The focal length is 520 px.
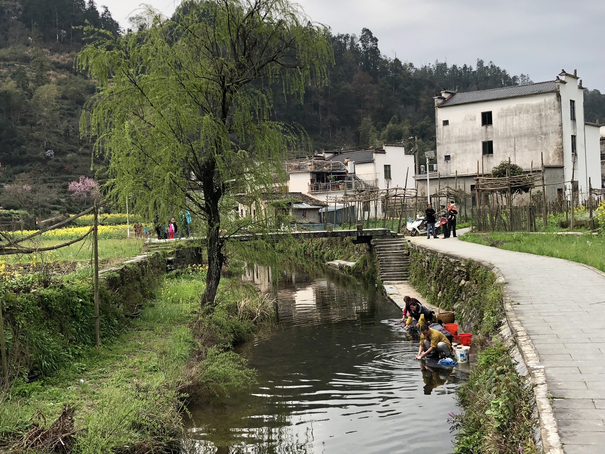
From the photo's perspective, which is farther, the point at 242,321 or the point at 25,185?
the point at 25,185

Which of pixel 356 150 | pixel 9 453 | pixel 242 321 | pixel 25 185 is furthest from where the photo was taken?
pixel 356 150

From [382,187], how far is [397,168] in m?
3.55

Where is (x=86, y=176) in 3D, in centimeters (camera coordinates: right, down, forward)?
(-2426, -564, 5834)

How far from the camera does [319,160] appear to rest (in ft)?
202

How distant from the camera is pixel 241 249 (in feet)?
41.1

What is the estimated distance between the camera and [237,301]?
15.8 meters

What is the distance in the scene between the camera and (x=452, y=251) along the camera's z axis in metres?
18.7

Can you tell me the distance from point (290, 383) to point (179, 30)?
27.1 feet

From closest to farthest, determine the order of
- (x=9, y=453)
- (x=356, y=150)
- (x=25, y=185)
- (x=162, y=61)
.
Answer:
(x=9, y=453)
(x=162, y=61)
(x=25, y=185)
(x=356, y=150)

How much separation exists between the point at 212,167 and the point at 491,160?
115 ft

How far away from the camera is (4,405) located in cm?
646

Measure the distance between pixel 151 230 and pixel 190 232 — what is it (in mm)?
9941

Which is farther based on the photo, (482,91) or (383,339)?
(482,91)

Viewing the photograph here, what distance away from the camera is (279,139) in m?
12.4

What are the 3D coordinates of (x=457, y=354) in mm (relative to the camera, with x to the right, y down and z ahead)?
(3241, 2658, 10852)

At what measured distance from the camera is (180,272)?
68.3 feet

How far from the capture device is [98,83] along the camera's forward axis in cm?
1218

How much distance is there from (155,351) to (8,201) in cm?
3734

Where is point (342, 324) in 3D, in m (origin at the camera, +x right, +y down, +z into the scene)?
(1.25, 3.06, 16.30)

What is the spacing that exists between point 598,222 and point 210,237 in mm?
16048

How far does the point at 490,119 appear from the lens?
42.0 metres

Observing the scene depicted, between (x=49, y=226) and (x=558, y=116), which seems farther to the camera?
(x=558, y=116)
